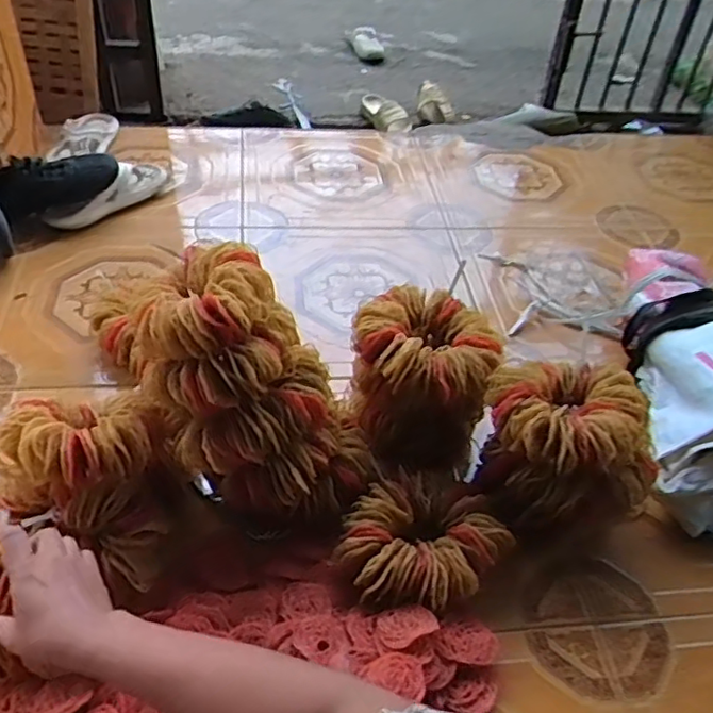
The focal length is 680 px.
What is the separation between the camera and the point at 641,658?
29.22 inches

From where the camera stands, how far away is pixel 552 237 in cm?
152.6

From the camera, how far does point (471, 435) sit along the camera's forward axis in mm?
930

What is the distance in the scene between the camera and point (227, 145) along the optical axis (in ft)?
4.845

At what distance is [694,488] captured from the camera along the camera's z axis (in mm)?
839

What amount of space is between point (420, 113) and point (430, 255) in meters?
0.820

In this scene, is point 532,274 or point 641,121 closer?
point 532,274

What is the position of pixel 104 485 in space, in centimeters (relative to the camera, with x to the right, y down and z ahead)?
(-26.8, 13.8, 72.4)

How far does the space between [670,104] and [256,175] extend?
95.0cm

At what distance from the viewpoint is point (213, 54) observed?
219.9 centimetres

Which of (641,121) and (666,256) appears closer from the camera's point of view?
(666,256)

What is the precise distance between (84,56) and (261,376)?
1.146 m

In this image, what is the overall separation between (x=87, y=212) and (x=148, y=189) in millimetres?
142

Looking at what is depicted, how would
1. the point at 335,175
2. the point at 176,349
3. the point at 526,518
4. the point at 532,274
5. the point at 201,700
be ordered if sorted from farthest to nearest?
the point at 335,175, the point at 532,274, the point at 526,518, the point at 176,349, the point at 201,700

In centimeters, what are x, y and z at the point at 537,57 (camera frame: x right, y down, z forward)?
(48.2, -79.2, 180.3)

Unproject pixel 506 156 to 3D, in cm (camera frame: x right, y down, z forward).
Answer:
(32.2, -43.0, 146.2)

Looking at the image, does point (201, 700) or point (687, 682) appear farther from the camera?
point (687, 682)

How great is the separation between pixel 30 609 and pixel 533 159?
1287mm

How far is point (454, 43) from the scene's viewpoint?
2294 millimetres

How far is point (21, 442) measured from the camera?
68.2 centimetres

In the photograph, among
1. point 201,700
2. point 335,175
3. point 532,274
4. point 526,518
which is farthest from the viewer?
point 335,175

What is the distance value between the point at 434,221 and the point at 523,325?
0.308m

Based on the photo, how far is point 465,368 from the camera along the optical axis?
79.0 cm
